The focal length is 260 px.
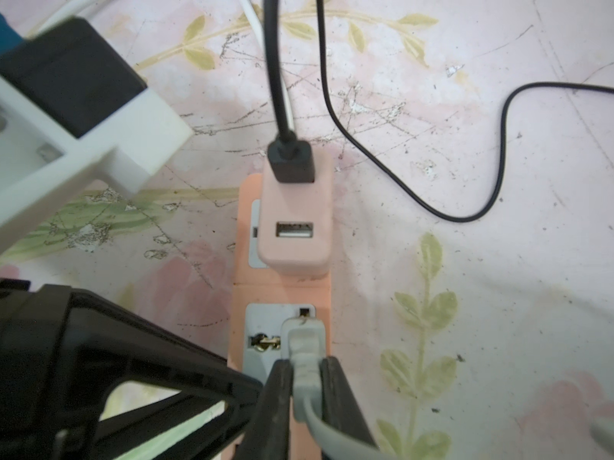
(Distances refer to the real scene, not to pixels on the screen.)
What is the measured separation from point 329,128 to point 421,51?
8.8cm

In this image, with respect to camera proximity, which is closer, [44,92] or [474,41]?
[44,92]

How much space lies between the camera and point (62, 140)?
7.2cm

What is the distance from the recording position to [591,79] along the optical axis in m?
0.176

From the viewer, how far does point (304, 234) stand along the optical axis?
8.8 cm

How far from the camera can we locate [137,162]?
84 mm

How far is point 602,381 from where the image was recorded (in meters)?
0.141

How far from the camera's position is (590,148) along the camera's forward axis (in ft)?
0.547

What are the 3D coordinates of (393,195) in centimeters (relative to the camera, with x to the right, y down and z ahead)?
(5.5, -2.1, 16.5)

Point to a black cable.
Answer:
[291,159]

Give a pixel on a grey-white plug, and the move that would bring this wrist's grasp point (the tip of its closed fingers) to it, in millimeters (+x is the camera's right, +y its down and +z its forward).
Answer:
(303,346), offset (-1, -8, 3)

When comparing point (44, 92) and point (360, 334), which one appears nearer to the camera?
point (44, 92)

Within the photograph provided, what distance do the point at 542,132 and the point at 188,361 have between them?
23.4 centimetres

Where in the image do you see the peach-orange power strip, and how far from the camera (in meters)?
(281,290), 0.126 meters

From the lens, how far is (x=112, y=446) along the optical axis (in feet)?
0.327

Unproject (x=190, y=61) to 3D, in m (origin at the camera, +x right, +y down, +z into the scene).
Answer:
(-0.089, -0.120, 0.193)

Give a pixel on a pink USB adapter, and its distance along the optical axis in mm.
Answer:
(294, 223), 89 mm

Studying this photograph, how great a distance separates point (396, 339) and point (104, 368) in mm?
134

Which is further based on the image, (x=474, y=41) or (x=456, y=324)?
(x=474, y=41)

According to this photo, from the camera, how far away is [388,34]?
0.624 ft

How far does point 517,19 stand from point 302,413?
272mm
